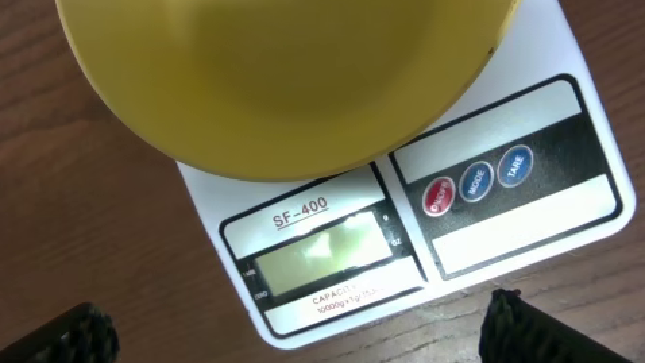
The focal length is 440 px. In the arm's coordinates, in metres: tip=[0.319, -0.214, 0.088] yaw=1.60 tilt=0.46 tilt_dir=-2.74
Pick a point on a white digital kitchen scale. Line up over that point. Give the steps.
White digital kitchen scale: pixel (346, 246)
Going straight down, the gripper lands at: (331, 252)
Error right in the image ≈ 0.005 m
Error up in the image ≈ 0.003 m
Image right, in the arm's axes = (cos(yaw), sin(yaw)) = (cos(1.60), sin(1.60)) = (-0.029, 1.000)
Image up, in the arm's axes = (-sin(yaw), cos(yaw)) = (-1.000, -0.029)
Move = error right × image right + error up × image up = 0.005 × (-0.029, 1.000) + 0.003 × (-1.000, -0.029) = (-0.003, 0.005) m
Goal = tip + move = (0.319, -0.214) + (-0.003, 0.005) = (0.316, -0.209) m
Length of the move = √((-0.003)² + 0.005²) = 0.006 m
Lined up already (within 0.02 m)? 0.006 < 0.02, so yes
